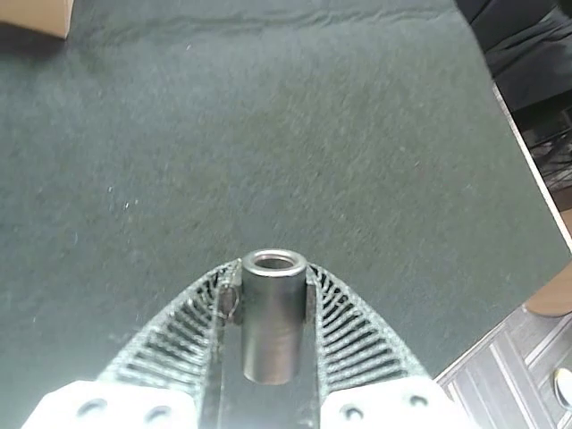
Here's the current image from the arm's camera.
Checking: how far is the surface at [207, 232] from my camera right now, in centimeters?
26.2 centimeters
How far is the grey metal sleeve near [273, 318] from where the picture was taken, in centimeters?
12.3 centimeters
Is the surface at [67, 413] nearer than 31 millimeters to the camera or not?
no
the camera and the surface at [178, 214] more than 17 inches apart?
no
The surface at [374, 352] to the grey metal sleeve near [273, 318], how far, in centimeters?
3.8 centimeters
